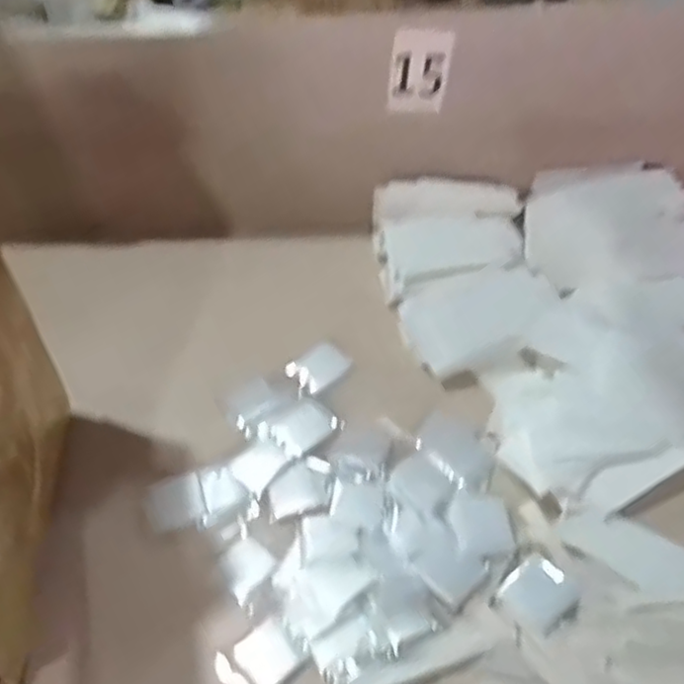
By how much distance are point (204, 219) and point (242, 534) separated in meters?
0.34

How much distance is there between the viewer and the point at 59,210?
0.67m

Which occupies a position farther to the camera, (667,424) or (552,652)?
(667,424)

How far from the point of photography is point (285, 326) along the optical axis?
2.539 feet

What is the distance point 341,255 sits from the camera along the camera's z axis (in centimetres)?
72.6

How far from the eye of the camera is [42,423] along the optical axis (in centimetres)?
48.7

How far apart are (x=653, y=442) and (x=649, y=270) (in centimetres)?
16.0

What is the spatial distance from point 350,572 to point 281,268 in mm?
379

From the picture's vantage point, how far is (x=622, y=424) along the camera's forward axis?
0.53m

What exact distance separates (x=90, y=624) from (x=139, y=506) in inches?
3.54

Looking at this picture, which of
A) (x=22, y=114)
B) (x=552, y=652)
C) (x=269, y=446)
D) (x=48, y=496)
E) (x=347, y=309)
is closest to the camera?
(x=552, y=652)

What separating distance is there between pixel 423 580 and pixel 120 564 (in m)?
0.22

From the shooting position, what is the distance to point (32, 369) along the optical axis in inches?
18.92

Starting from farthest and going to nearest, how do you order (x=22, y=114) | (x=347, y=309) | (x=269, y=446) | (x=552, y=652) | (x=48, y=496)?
(x=347, y=309), (x=22, y=114), (x=269, y=446), (x=48, y=496), (x=552, y=652)

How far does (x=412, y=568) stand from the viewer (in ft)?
1.54

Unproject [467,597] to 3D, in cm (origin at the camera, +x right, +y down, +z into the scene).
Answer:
(8.3, 17.1, 45.9)

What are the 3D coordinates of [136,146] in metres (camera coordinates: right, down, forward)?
(-0.194, -0.184, 0.653)

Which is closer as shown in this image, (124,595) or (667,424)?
(124,595)

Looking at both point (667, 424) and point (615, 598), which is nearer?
point (615, 598)

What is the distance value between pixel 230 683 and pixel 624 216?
490 millimetres

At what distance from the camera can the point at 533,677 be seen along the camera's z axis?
422mm

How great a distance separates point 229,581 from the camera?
1.574ft

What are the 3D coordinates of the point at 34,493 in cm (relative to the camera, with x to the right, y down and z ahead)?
(-20.4, 10.1, 44.9)
